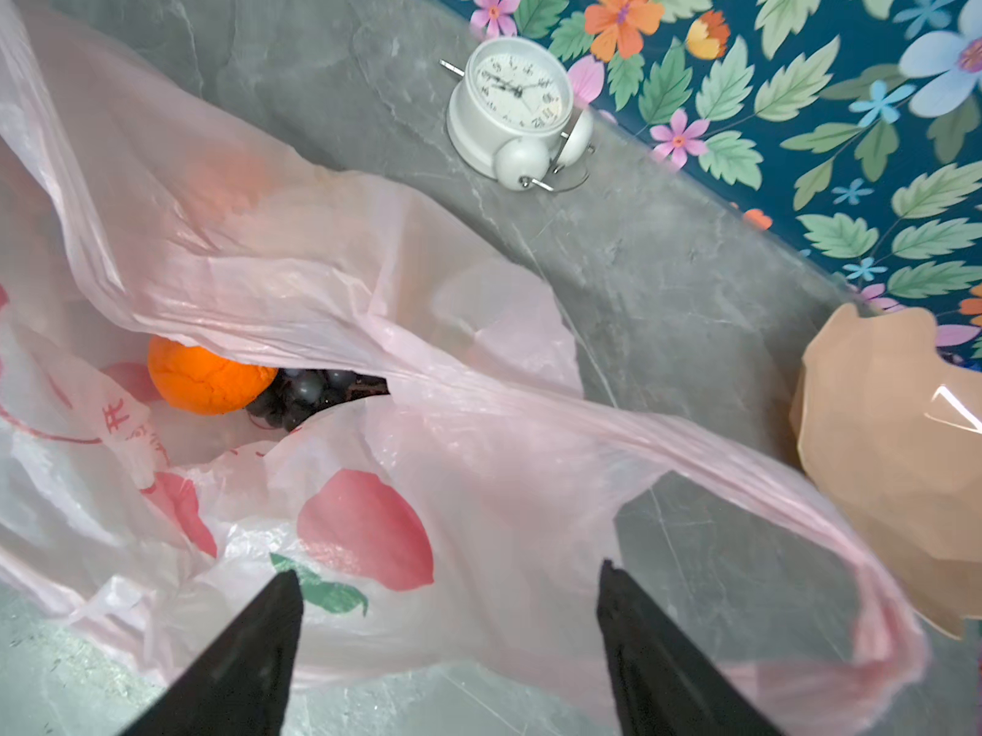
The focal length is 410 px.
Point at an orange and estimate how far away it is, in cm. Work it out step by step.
Location: (207, 384)
Edge pixels: (148, 366), (256, 396)
Size in pixels = √((256 − 148)² + (396 − 366)²) = 112 px
Physical size ≈ 5.5 cm
Distance = focal length × physical size ÷ size in pixels = 410 × 5.5 ÷ 112 = 20.1 cm
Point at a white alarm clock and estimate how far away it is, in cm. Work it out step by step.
Location: (509, 113)
Edge pixels: (476, 49), (546, 173)
Size in pixels = √((546 − 476)² + (173 − 49)²) = 142 px
Physical size ≈ 12.2 cm
Distance = focal length × physical size ÷ size in pixels = 410 × 12.2 ÷ 142 = 35.2 cm
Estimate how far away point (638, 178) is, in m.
0.44
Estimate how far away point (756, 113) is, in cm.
41.0
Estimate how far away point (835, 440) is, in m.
0.39
